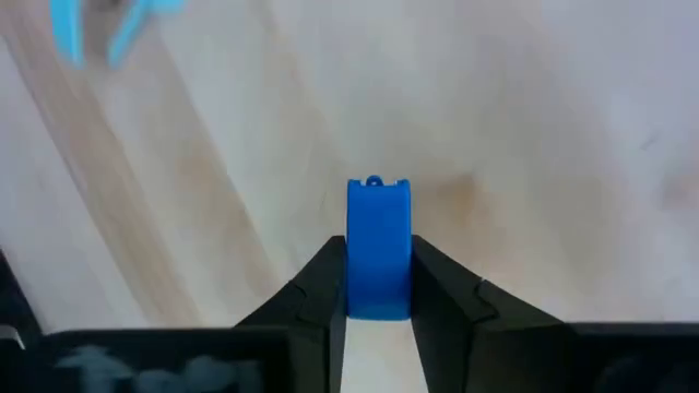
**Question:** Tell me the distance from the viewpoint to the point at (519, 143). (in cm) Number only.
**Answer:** 12

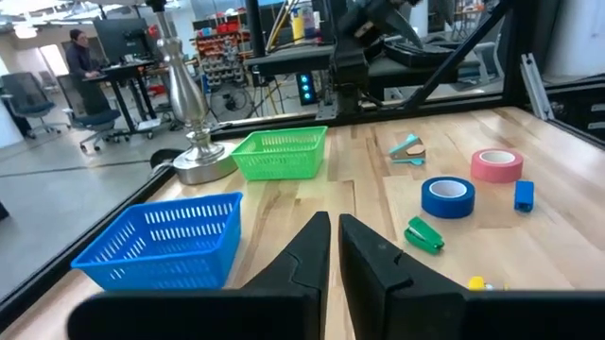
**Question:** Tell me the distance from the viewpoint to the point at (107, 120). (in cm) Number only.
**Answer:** 352

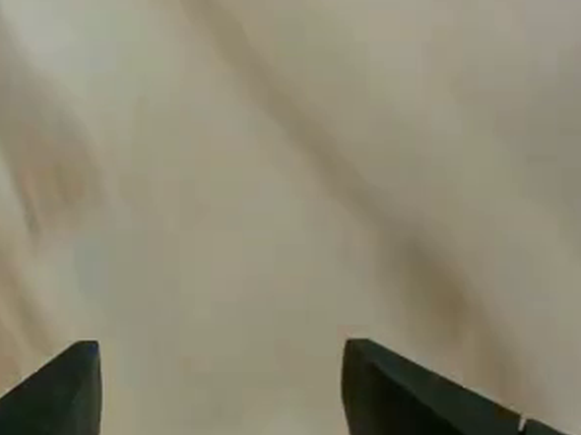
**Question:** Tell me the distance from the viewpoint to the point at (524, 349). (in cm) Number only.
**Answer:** 19

